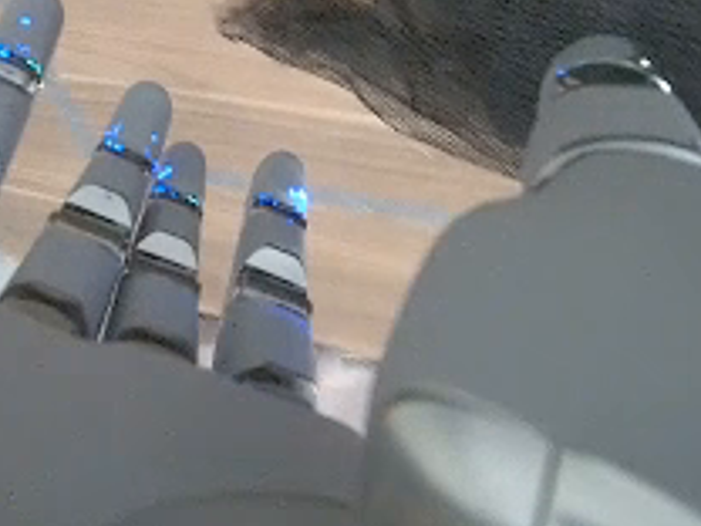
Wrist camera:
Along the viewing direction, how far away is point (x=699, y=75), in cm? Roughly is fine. Around 34 centimeters.
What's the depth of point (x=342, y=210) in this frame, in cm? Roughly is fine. Around 52 centimeters.
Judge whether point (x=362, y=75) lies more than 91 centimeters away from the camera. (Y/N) N.
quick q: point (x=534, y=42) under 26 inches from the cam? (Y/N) Y.
